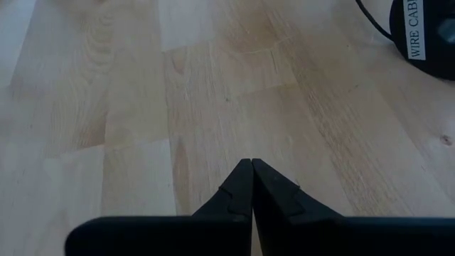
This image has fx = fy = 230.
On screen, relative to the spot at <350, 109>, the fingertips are lower.
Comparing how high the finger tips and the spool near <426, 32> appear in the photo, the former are lower.
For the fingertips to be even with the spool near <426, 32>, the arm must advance 4.4 cm.
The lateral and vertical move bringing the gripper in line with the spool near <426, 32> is 9.9 cm to the right and 6.2 cm up.
